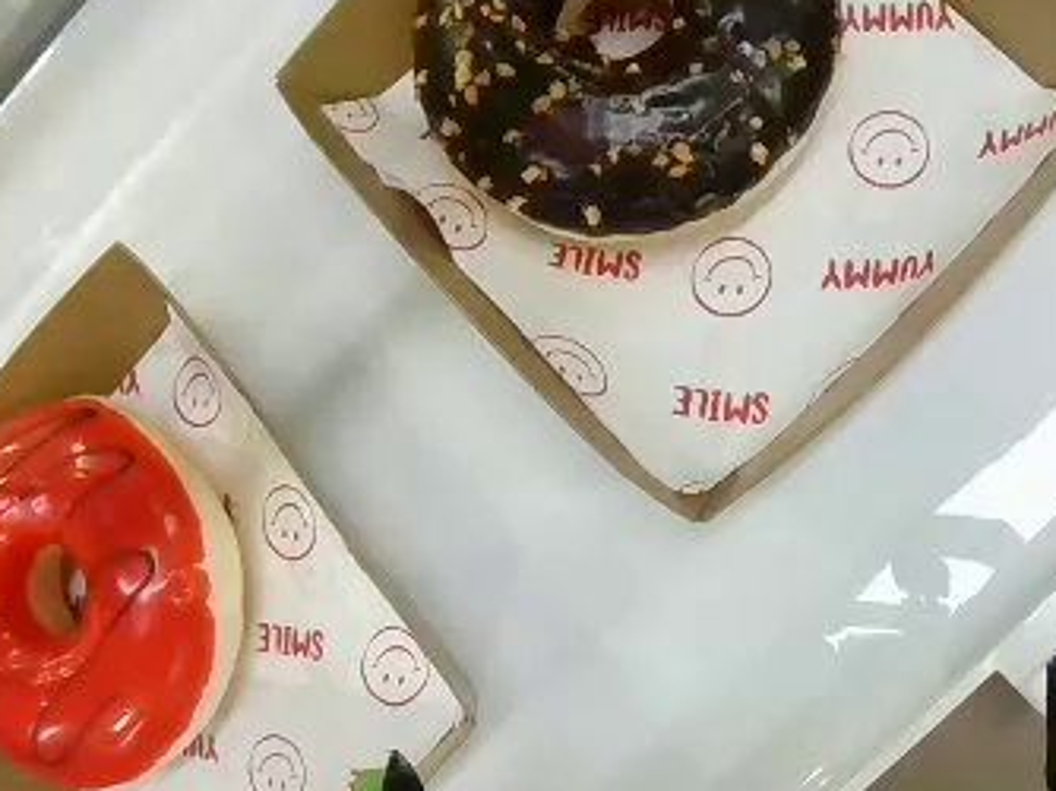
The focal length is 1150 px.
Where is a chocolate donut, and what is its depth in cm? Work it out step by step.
Position in the image: (589, 143)
Endpoints: (415, 33), (836, 33)
Size in the image = 836 - 415 = 421 px
Physical size ≈ 9.0 cm
Distance = focal length · physical size / size in the image = 1150 · 9.0 / 421 = 24.6 cm
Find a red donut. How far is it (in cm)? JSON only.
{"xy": [90, 707], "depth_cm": 24.2}
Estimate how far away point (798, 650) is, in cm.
23.3
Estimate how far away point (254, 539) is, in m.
0.264
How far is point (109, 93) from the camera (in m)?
0.295
